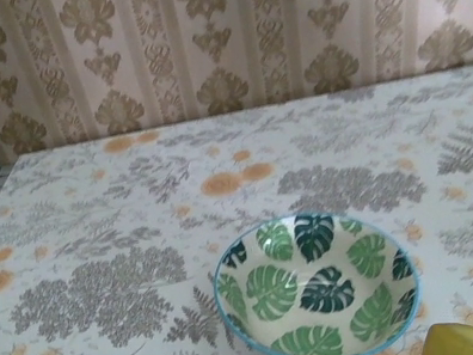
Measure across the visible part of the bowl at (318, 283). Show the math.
True size ≈ 12.1 cm
Edges: (214, 278), (418, 301)
Size in the image = √((418 - 214)² + (301 - 278)²) = 205 px
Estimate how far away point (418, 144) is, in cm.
46.7
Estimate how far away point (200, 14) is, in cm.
55.9
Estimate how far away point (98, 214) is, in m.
0.50
